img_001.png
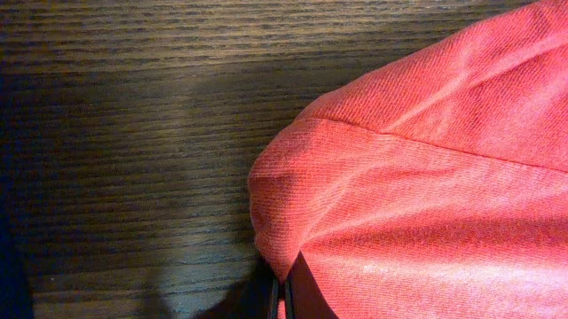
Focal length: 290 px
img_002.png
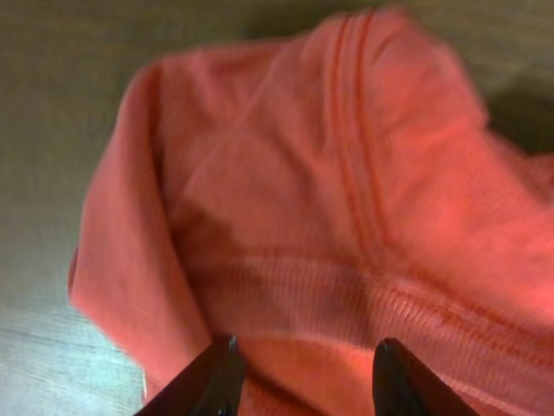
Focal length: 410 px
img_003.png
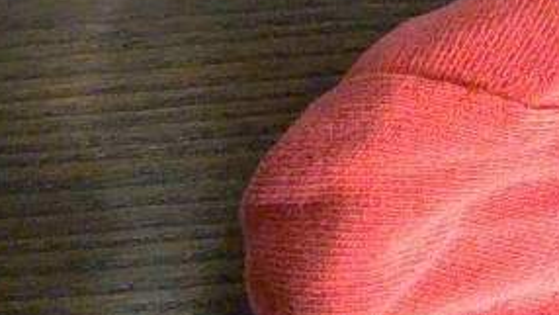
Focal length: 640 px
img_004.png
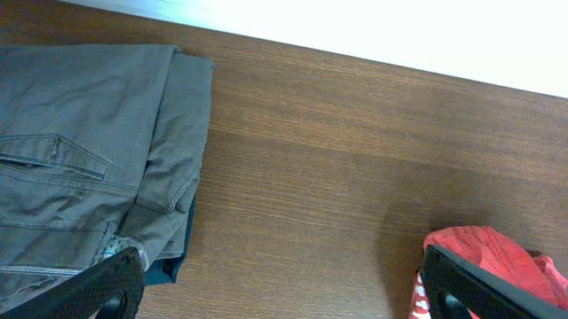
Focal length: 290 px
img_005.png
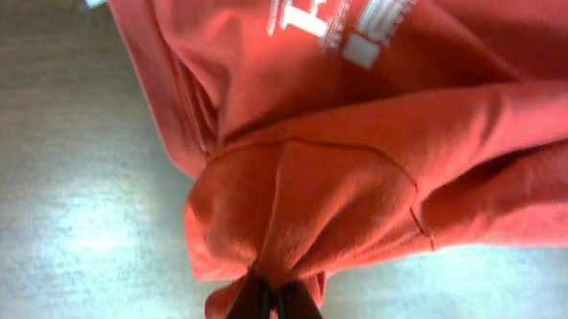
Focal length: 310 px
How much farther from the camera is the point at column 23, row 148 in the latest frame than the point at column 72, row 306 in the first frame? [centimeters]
6.8 centimeters
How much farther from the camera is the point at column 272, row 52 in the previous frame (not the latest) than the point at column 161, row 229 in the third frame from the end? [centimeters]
31.8 centimeters
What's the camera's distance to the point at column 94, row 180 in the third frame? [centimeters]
9.9 centimeters
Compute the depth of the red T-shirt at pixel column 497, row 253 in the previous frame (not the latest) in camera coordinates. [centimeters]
33.0 centimeters
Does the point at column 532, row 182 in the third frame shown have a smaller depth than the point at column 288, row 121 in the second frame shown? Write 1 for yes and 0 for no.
1
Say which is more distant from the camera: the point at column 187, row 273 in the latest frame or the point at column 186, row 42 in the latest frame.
The point at column 187, row 273 in the latest frame
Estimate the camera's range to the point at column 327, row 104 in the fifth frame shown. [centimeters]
16.2 centimeters
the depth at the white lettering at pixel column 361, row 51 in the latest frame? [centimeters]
15.6 centimeters
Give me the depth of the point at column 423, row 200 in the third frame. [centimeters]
8.8 centimeters
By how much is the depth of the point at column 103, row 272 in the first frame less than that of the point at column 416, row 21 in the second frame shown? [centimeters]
5.2 centimeters
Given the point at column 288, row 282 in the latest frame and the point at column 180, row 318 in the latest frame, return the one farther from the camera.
The point at column 180, row 318 in the latest frame
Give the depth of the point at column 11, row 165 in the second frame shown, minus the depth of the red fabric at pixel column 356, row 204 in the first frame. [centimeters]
13.0 centimeters
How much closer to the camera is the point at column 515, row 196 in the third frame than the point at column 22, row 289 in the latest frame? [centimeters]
12.0 centimeters
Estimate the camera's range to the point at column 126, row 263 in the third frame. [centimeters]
10.0 centimeters
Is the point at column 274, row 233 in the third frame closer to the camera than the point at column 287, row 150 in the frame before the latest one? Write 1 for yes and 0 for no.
1
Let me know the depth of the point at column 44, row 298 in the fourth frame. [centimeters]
6.3 centimeters
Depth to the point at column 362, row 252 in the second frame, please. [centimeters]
10.7 centimeters
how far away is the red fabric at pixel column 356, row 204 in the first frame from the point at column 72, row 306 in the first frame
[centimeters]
10.4 centimeters
